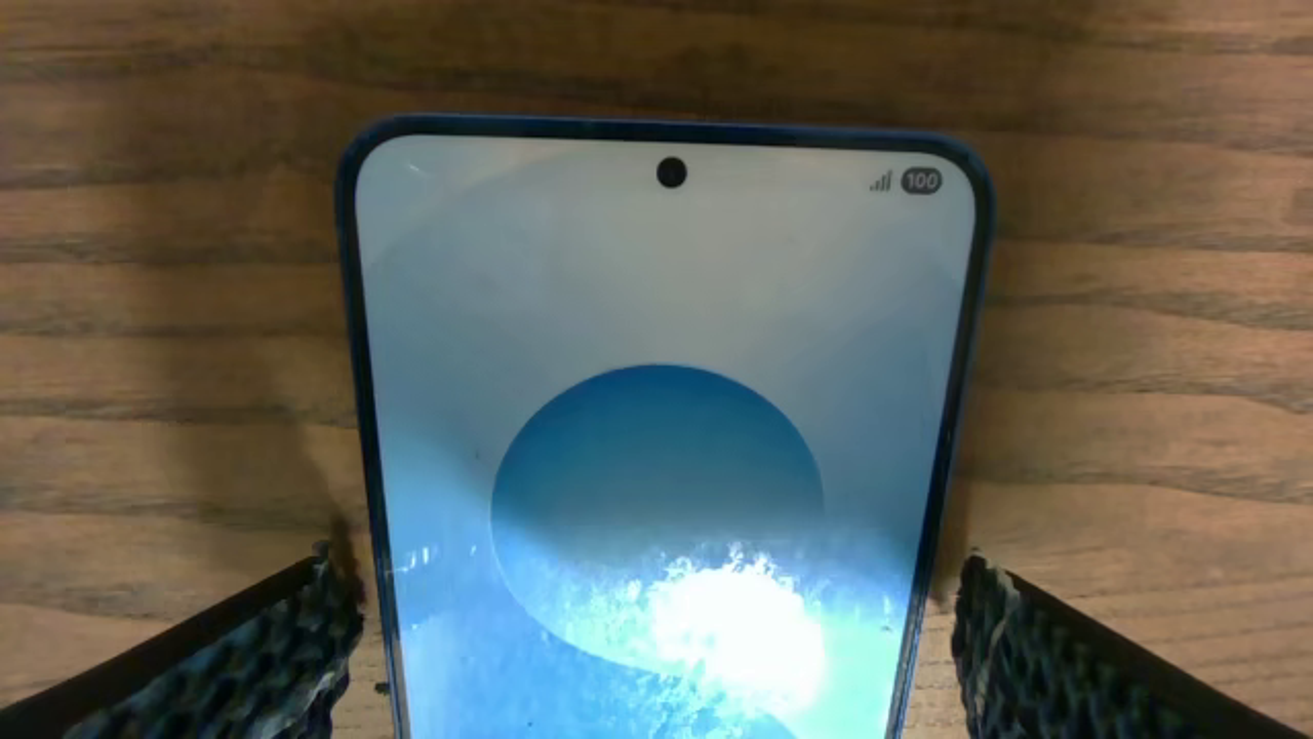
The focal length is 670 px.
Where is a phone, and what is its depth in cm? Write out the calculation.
Location: (663, 298)
Edges: (360, 426), (955, 426)
Apparent size = 955 − 360 = 595 px
Actual size ≈ 7.6 cm
Depth = focal length × actual size / apparent size = 670 × 7.6 / 595 = 8.6 cm
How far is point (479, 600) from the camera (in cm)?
8.9
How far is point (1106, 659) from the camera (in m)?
0.07
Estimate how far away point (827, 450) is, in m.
0.09
